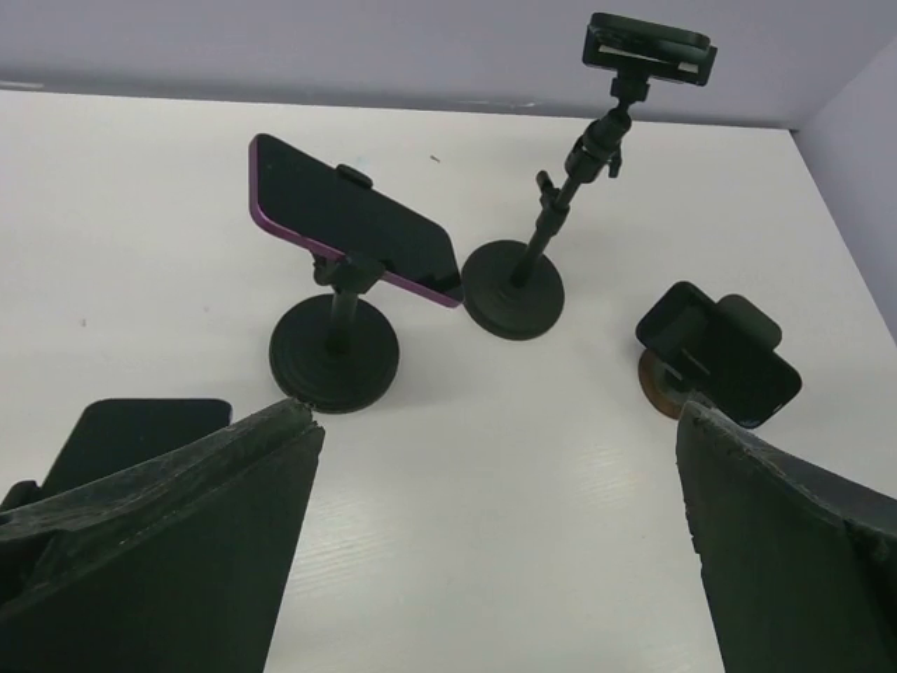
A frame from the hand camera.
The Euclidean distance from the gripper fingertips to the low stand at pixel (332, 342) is 39.6 centimetres.
